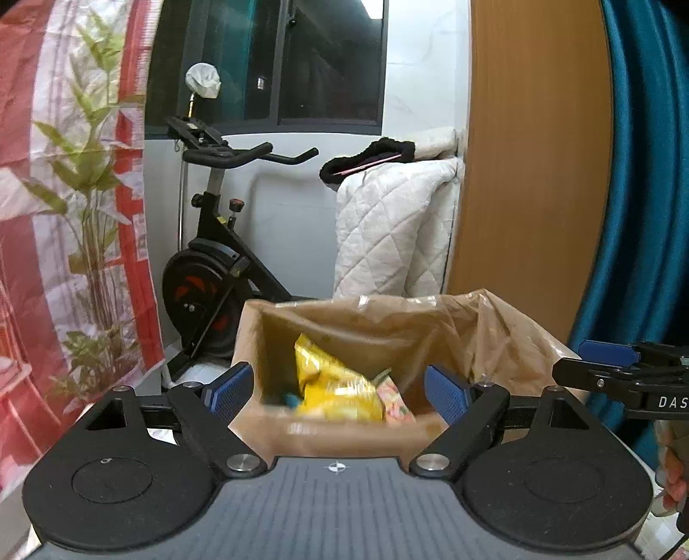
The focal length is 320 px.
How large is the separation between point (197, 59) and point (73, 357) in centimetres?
155.1

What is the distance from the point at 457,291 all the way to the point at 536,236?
0.20 metres

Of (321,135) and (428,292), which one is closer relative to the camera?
(428,292)

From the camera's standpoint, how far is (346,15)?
104.8cm

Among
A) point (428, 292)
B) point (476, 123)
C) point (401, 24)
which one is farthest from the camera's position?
point (401, 24)

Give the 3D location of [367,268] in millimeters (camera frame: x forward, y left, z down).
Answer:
(776, -67, -57)

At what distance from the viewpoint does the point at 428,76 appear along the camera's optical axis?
37.69 inches

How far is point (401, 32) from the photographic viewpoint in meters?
0.92

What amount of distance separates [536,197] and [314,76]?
1.16 meters

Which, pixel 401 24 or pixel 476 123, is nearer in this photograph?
pixel 476 123

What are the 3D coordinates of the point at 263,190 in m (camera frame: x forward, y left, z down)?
(1.321, 0.329, -0.442)

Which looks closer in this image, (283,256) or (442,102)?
(442,102)

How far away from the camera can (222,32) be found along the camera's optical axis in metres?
1.24

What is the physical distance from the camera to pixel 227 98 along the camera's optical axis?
4.441 feet

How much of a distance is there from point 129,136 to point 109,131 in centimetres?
7.8

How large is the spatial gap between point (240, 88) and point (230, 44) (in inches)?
12.37

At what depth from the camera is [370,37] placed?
3.498 feet

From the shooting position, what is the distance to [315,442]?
0.17 meters

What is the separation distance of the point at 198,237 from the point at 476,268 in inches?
38.96

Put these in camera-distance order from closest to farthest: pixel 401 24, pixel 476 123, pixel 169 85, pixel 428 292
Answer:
pixel 476 123 → pixel 428 292 → pixel 401 24 → pixel 169 85

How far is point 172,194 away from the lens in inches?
52.55

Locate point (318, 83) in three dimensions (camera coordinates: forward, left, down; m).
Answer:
(1.214, 0.095, -0.928)

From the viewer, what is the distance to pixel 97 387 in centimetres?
73.5
